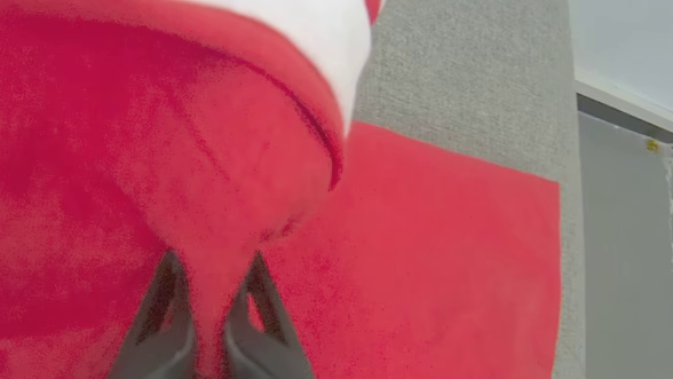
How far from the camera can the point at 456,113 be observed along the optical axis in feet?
0.889

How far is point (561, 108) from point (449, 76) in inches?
3.14

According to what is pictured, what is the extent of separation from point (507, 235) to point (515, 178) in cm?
2.8

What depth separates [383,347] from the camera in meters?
0.215

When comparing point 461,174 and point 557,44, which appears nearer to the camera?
point 461,174

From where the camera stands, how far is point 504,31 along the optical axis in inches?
12.14

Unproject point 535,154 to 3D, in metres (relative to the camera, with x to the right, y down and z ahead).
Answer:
(0.095, -0.016, 0.297)

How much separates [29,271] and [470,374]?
0.174 m

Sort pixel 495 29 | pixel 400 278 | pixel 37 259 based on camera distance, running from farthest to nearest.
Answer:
pixel 495 29
pixel 400 278
pixel 37 259

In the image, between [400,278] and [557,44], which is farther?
[557,44]

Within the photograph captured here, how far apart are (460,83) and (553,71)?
0.074 metres

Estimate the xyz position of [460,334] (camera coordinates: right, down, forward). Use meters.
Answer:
(0.050, 0.059, 0.235)

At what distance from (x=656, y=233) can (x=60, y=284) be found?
0.980 m

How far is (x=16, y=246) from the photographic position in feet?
0.471

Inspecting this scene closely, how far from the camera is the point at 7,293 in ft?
0.460

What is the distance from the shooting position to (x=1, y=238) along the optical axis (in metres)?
0.143

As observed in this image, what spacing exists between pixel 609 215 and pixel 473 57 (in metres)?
0.702

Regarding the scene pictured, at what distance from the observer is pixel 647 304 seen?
905 mm

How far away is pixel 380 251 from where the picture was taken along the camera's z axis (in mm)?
225

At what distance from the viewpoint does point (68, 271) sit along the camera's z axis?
146 millimetres

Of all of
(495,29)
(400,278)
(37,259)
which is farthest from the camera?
(495,29)

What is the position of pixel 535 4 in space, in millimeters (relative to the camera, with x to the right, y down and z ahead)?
(104, -98, 333)
